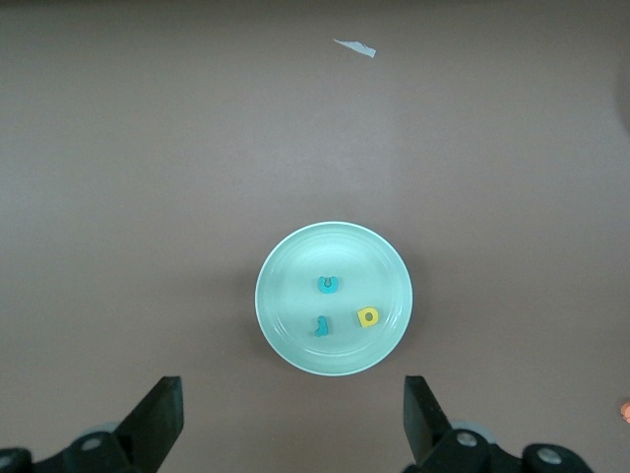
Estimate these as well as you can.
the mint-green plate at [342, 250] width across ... 19.6 centimeters
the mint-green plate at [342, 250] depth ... 49.3 centimeters
